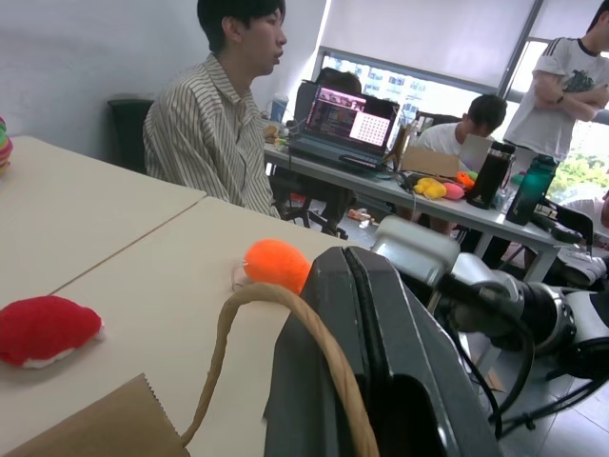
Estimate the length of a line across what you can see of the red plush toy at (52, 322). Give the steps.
True span: about 5.4 cm
Edge pixels: (52, 296), (52, 363)
Span in pixels = 363 - 296 = 67 px
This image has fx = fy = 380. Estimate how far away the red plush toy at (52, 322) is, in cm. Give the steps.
Depth = focal length * true span / span in pixels = 380 * 5.4 / 67 = 30.6 cm
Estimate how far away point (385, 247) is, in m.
0.223
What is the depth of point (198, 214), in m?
0.644
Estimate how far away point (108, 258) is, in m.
0.462
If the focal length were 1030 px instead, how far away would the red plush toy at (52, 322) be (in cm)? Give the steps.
Depth = focal length * true span / span in pixels = 1030 * 5.4 / 67 = 83.0 cm
